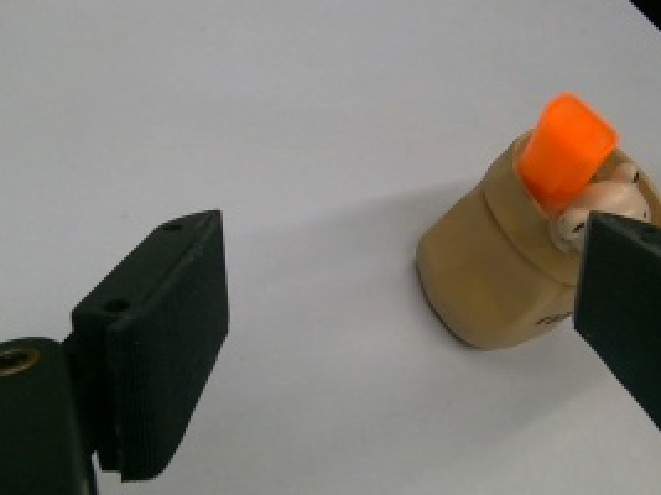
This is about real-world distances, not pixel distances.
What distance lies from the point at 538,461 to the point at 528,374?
3.9 centimetres

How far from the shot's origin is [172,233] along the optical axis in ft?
0.311

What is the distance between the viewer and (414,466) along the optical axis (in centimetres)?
20.5

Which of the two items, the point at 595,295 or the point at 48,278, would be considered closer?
the point at 595,295

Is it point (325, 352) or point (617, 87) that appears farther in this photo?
point (617, 87)

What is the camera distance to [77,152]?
0.242 metres

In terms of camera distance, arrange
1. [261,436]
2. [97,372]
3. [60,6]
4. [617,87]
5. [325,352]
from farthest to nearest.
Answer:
1. [617,87]
2. [60,6]
3. [325,352]
4. [261,436]
5. [97,372]

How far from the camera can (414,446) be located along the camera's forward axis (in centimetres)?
21.0

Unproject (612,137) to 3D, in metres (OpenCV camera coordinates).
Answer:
(0.086, -0.034, 0.157)

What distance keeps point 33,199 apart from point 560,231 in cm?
20.1

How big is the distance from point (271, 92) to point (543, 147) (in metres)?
0.172

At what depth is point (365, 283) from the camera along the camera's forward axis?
0.808 feet

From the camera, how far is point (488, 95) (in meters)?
0.364

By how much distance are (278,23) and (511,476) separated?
284 millimetres

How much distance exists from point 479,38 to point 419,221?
0.205 meters

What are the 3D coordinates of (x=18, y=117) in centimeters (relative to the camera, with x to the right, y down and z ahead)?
(-13.5, -5.7, 24.3)

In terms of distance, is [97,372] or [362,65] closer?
[97,372]

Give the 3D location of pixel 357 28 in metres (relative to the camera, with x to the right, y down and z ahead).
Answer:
(0.019, -0.148, 0.361)

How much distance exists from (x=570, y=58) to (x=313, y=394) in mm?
372

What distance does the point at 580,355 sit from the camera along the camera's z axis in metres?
0.259

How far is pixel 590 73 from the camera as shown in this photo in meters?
0.428

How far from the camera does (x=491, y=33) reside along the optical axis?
0.414m

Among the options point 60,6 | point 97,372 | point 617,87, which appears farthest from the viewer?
point 617,87
